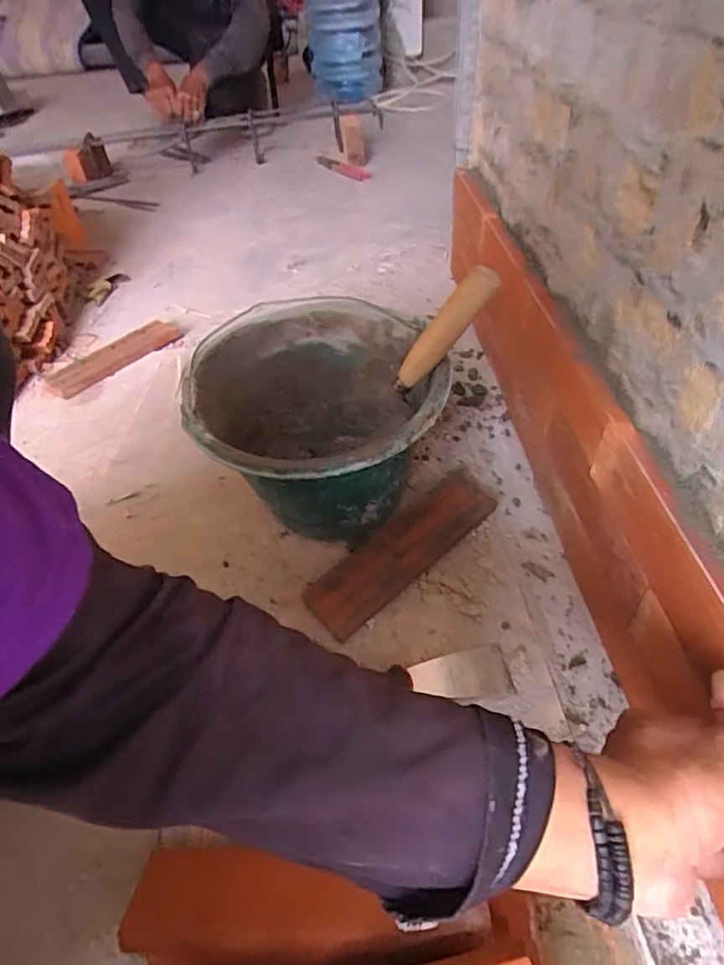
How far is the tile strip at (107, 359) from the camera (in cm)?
92.8
